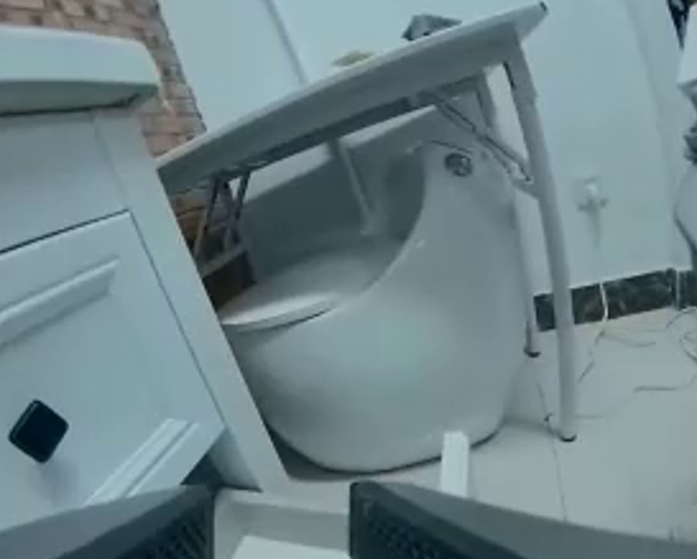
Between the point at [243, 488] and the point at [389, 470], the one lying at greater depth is the point at [389, 470].
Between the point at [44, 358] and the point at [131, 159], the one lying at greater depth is the point at [131, 159].
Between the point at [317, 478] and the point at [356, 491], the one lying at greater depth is the point at [317, 478].
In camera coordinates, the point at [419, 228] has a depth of 609 mm.
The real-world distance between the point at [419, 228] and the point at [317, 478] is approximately 526 mm.
